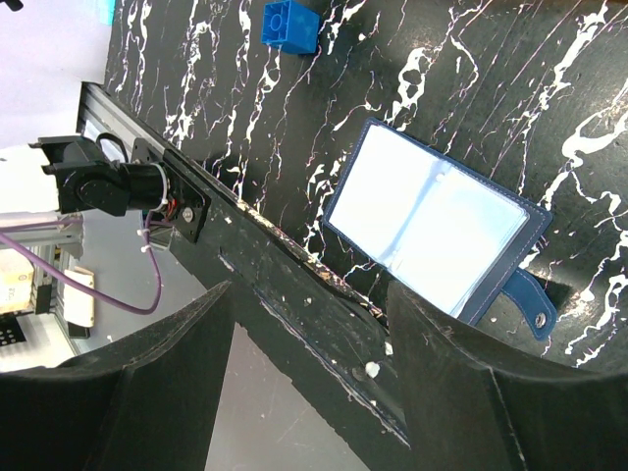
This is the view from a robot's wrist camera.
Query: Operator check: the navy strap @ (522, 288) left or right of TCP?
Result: right
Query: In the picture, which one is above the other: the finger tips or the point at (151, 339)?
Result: the finger tips
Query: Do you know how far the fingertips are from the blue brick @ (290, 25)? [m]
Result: 0.262 m
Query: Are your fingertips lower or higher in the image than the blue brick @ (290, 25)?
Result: lower
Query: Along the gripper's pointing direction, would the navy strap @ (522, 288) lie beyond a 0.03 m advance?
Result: yes
